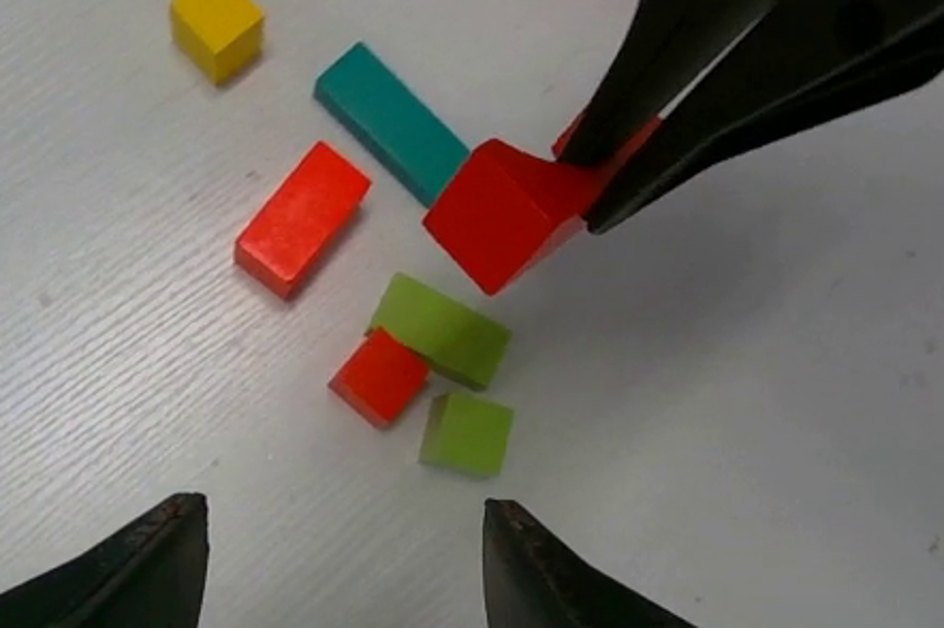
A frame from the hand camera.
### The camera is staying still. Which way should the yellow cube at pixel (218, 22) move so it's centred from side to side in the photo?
right

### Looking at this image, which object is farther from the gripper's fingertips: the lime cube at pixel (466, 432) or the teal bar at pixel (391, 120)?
teal bar

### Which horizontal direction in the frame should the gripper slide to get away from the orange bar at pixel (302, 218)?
right

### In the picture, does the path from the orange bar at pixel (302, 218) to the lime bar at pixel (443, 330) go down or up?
down

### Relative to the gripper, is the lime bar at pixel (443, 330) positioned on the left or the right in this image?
right

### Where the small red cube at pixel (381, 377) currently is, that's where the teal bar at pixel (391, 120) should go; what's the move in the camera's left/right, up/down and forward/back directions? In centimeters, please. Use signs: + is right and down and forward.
(-0.4, 9.9, -2.3)

